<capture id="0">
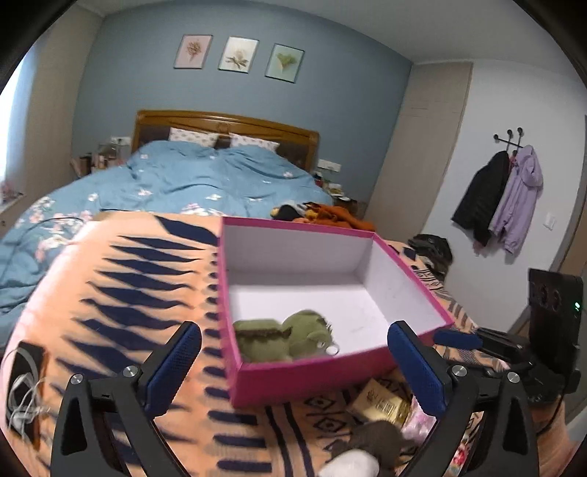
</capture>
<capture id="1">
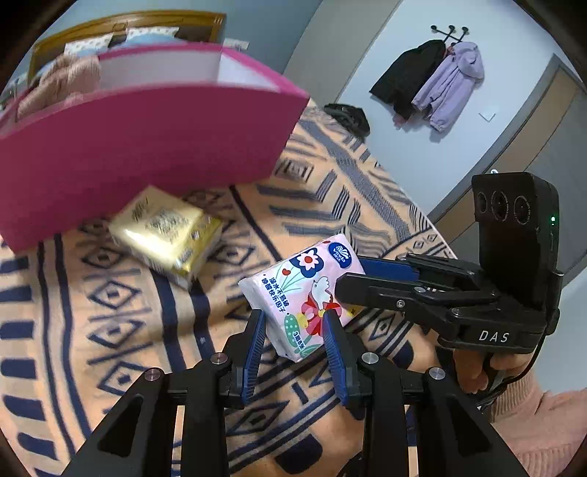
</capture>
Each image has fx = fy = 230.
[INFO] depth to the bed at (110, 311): 0.108 metres.
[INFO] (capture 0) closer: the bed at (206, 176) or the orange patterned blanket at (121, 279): The orange patterned blanket.
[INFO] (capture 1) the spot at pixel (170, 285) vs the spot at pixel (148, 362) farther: The spot at pixel (170, 285).
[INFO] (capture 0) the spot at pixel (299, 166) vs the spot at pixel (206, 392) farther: The spot at pixel (299, 166).
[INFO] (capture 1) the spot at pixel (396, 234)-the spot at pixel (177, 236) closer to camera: The spot at pixel (177, 236).
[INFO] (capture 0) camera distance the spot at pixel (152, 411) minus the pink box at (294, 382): -0.128 metres.
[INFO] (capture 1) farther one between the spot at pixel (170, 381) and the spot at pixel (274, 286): The spot at pixel (274, 286).
